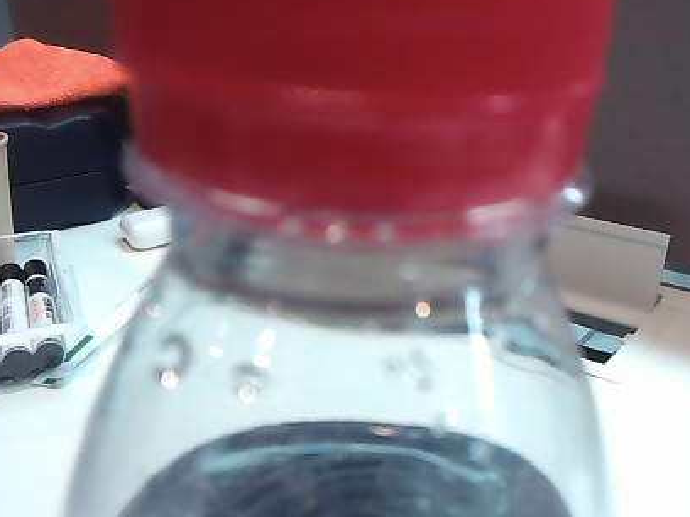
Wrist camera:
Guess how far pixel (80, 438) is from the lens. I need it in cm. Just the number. 38.5
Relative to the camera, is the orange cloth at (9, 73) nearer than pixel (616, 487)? No.
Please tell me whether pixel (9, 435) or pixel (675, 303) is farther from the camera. pixel (675, 303)
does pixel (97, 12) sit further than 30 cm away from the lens Yes.
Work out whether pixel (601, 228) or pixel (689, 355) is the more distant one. pixel (601, 228)
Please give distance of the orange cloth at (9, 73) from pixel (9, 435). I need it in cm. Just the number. 41.5
